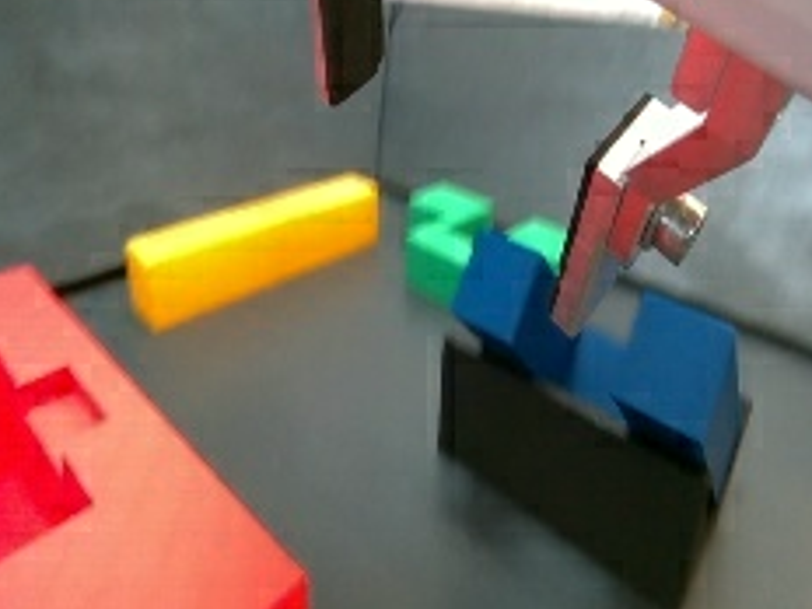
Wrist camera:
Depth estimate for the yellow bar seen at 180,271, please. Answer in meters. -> It's roughly 0.356 meters from the lens.
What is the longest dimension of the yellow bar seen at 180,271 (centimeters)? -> Best guess, 19.6 centimeters.
